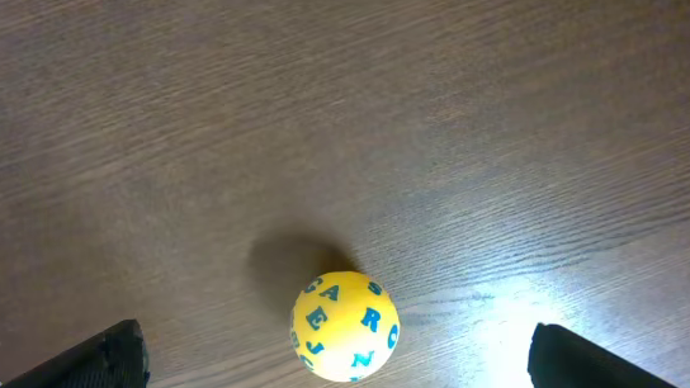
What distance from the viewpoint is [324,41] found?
0.856 ft

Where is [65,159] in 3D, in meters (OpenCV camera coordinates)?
(-0.176, -0.022, 0.255)

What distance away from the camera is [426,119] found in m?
0.28

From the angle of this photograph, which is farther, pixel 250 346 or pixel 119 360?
pixel 250 346

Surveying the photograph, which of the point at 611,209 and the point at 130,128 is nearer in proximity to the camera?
the point at 130,128

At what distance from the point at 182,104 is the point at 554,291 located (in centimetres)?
29.3

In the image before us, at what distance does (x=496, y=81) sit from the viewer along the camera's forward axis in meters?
0.28

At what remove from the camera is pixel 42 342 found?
272mm

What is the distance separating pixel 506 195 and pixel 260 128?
17.6 cm

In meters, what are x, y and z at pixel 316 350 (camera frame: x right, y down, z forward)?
(-0.016, 0.088, 0.230)

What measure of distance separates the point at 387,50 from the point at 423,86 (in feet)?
0.11

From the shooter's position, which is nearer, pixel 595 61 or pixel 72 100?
pixel 72 100

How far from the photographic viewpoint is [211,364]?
28.7 centimetres

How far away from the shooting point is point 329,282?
24.4 centimetres

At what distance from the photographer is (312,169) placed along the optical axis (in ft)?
0.90

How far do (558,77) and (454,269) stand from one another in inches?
5.93

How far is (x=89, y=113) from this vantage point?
0.828 feet

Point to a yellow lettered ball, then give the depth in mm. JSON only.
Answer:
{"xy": [345, 325], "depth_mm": 227}
